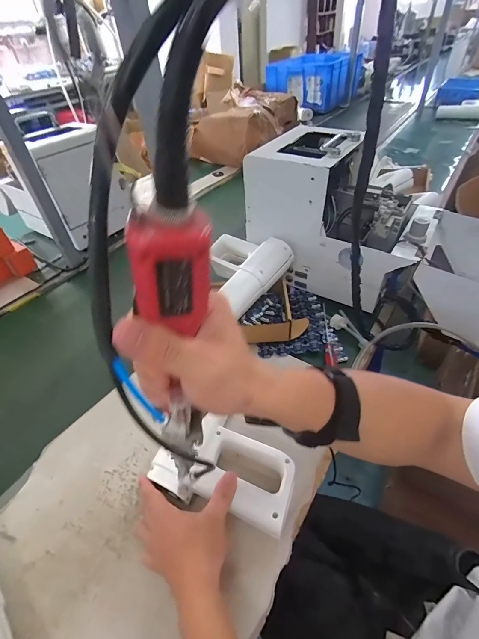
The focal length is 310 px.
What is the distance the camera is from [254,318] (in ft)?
1.990

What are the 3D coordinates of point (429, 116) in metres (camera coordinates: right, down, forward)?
(1.194, -1.280, 1.981)

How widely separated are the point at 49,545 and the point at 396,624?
0.455m

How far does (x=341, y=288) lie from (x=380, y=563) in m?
0.460

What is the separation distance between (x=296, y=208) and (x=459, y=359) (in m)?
0.507

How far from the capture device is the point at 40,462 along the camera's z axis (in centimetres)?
46.0

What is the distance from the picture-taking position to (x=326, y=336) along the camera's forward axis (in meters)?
0.603

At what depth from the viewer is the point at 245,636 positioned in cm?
32.0

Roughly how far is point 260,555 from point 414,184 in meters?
1.024

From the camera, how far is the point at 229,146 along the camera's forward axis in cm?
123.4

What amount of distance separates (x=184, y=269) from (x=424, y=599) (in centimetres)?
54.3

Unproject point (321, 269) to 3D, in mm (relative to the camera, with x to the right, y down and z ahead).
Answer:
(168, -102, 642)

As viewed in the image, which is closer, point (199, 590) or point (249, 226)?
point (199, 590)

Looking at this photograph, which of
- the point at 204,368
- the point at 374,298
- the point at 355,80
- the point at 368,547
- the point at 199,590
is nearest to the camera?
the point at 204,368

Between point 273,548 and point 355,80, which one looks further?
point 355,80

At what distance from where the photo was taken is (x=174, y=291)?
16.2cm

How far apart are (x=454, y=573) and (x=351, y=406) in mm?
364

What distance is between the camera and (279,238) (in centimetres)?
63.9

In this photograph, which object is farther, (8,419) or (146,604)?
(8,419)

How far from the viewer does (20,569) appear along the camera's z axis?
0.374 meters

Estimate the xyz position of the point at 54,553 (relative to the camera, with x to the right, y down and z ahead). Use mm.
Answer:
(-226, 286, 385)

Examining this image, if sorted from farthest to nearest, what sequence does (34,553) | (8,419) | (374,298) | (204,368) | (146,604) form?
(8,419), (374,298), (34,553), (146,604), (204,368)

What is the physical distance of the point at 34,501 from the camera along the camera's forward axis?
425mm
